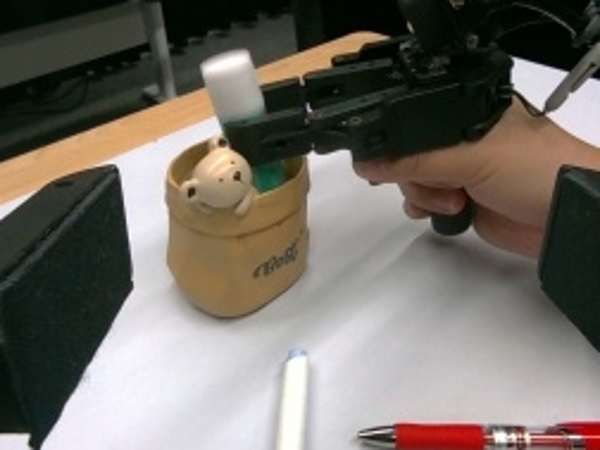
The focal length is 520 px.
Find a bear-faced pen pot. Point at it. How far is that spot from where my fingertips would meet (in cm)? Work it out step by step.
Where the fingertips would meet: pixel (345, 226), depth ≈ 11.2 cm
Bear-faced pen pot: pixel (236, 236), depth ≈ 25.9 cm
Ahead = object depth − fingertip depth = 25.9 − 11.2 = 14.7 cm
Right of the fingertips ≈ -4.1 cm
Down from the fingertips ≈ 0.8 cm
Straight-line distance = √(ahead² + right² + down²) = √(14.7² + (-4.1)² + 0.8²) = 15.3 cm
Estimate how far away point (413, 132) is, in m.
0.239
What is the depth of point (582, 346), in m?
0.272
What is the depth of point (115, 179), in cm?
9.7
